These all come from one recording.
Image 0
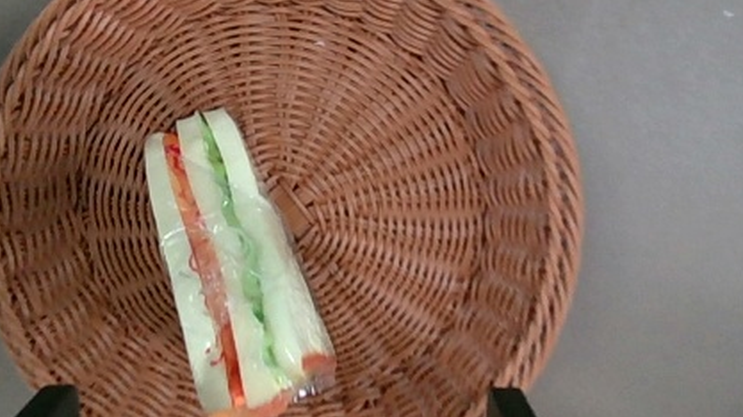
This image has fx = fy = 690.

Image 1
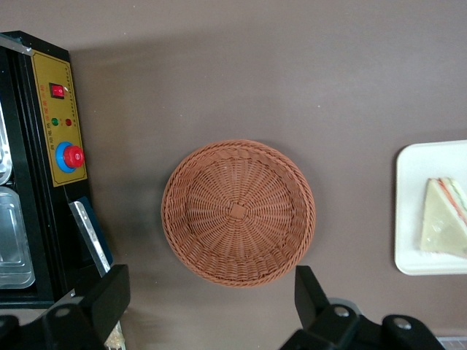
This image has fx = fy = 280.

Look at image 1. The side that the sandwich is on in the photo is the right.
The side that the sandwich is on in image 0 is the left.
